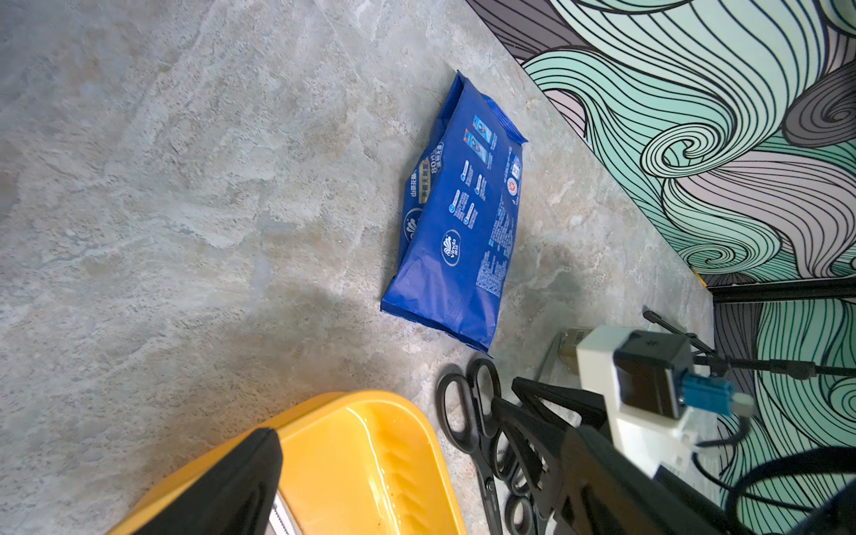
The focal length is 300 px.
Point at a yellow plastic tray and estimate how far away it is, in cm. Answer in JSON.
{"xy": [364, 478], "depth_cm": 21.2}
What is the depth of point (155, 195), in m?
0.168
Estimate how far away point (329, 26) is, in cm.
24.0
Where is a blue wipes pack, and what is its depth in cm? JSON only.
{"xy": [462, 188], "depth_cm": 24.6}
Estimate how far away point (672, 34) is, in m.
0.349
